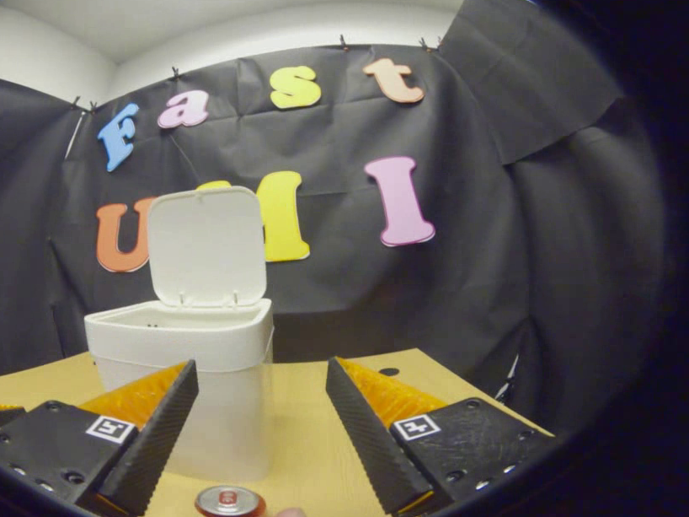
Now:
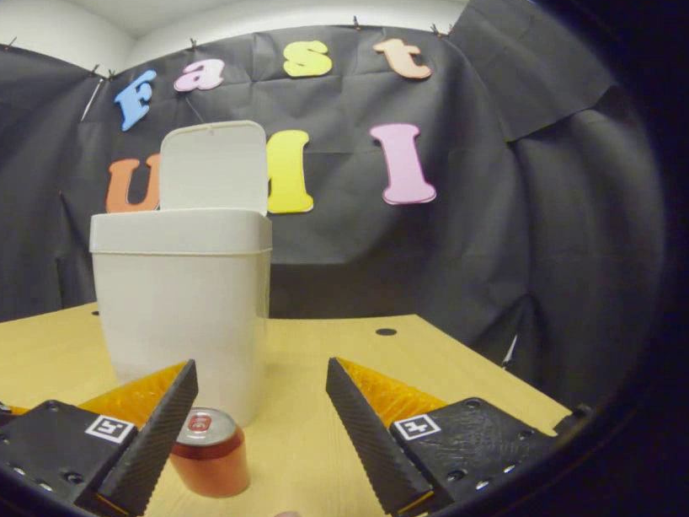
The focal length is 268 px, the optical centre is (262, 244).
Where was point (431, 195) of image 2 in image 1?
[430, 233]
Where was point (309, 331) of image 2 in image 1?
[313, 377]
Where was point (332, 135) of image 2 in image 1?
[325, 173]
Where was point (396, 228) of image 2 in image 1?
[394, 268]
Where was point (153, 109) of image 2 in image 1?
[138, 147]
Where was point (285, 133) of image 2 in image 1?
[277, 175]
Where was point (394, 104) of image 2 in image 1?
[387, 133]
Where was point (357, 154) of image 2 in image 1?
[352, 193]
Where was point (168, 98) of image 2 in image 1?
[152, 135]
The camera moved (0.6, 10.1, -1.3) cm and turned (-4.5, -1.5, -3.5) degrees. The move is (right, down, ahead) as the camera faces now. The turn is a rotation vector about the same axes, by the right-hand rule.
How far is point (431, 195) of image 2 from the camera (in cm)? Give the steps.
Match in image 1: (430, 233)
Lens distortion: too large to triangulate
Depth by eye ~ 65.3 cm
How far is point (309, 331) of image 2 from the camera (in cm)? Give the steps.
Match in image 1: (313, 377)
Lens distortion: too large to triangulate
Depth by eye ~ 65.4 cm
